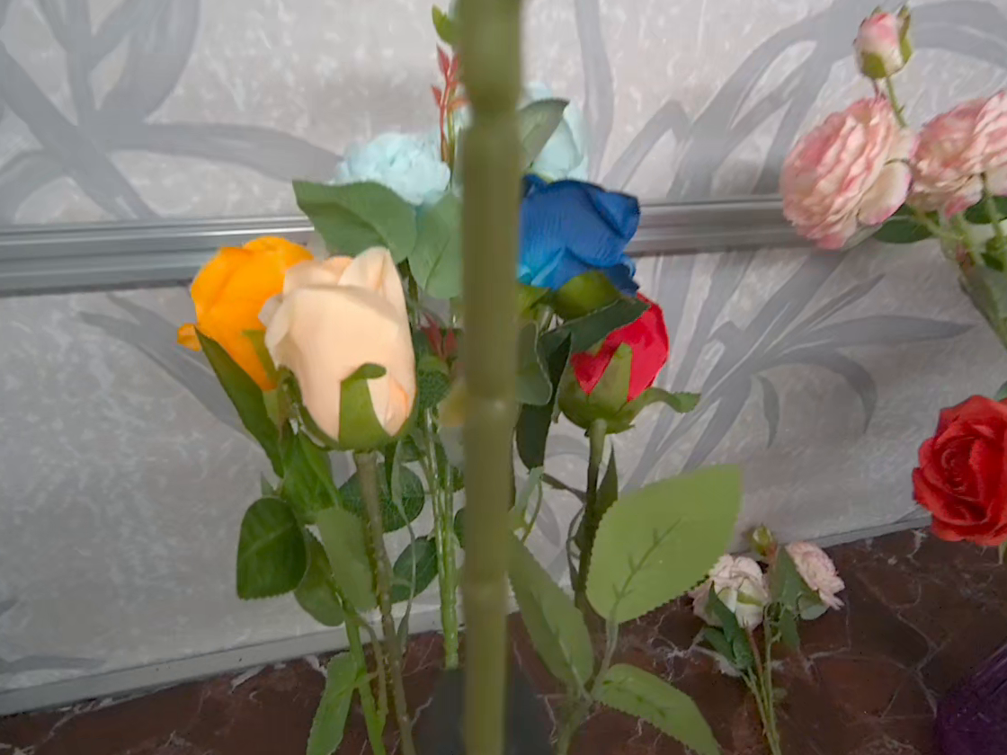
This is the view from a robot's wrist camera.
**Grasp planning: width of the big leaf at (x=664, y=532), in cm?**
about 5.9 cm

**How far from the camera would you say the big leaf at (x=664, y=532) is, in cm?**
about 21.3 cm

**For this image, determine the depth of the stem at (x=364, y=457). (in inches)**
about 7.7 in

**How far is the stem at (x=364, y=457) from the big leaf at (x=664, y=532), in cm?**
about 10.7 cm

